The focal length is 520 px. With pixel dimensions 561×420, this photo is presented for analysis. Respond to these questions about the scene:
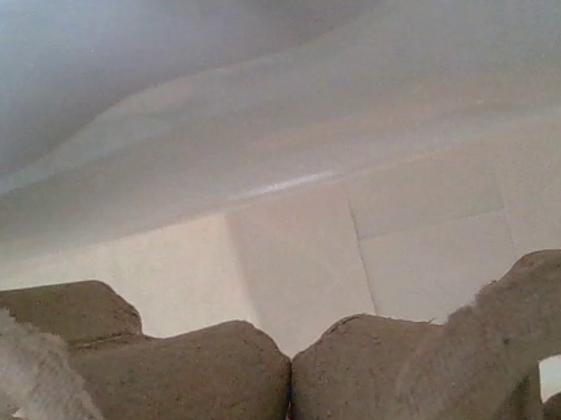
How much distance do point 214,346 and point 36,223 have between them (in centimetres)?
21.2

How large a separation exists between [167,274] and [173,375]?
0.248 metres

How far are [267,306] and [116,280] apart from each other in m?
0.102

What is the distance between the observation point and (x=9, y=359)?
0.065 metres

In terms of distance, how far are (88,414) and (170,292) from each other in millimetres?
261

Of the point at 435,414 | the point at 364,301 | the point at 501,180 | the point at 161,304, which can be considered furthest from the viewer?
the point at 161,304

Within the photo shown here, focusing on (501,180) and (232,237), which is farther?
(232,237)

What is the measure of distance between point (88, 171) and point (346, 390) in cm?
19.1

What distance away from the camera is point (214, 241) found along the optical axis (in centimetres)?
30.0

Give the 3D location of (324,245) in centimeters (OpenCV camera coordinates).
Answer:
(2.3, 1.9, 27.5)

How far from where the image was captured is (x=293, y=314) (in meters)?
0.287

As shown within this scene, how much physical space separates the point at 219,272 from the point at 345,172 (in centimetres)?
9.6

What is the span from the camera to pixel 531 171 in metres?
0.231

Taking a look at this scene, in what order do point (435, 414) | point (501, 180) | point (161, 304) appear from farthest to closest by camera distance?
1. point (161, 304)
2. point (501, 180)
3. point (435, 414)

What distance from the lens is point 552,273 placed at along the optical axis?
6.2 centimetres

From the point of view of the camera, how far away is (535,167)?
231 mm

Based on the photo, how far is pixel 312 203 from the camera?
274 mm

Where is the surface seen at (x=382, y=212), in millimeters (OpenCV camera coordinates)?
(51, 1, 260)

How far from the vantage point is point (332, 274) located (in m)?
0.275

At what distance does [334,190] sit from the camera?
0.268 m

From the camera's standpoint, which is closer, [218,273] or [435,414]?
[435,414]

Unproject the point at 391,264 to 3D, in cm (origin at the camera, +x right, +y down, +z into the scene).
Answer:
(5.6, 2.7, 26.1)

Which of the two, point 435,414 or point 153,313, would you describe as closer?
point 435,414
